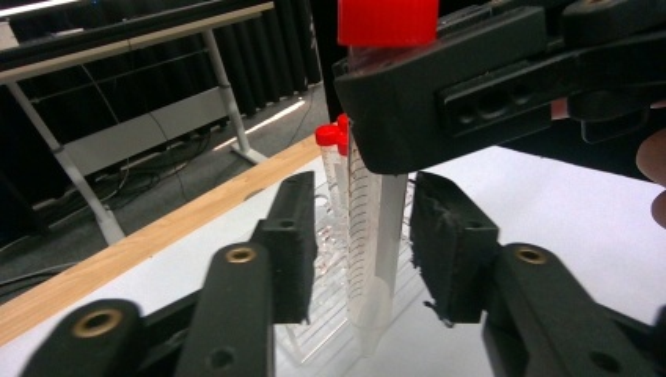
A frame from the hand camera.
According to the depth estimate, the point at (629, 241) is 29.7 cm from the camera.
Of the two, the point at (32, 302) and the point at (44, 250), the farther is the point at (44, 250).
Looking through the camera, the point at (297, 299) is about 8.2 cm away.
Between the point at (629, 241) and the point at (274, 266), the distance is 35.1 cm.
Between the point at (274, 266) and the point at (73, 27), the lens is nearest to the point at (274, 266).
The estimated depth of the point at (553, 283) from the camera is 6.2 cm.
